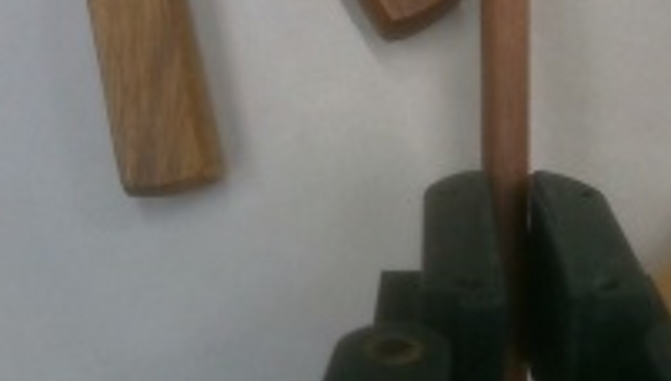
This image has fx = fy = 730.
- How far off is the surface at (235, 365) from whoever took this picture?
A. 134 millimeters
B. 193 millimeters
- A. 134 millimeters
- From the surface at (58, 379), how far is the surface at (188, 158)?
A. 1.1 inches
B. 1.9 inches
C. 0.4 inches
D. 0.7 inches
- B. 1.9 inches
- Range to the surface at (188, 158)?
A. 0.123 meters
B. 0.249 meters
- A. 0.123 meters
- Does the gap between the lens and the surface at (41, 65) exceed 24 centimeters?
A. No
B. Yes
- A. No
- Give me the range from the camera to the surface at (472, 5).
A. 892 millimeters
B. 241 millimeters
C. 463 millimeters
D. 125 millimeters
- D. 125 millimeters
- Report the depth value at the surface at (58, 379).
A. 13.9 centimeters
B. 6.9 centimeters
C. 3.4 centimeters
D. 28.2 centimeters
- A. 13.9 centimeters
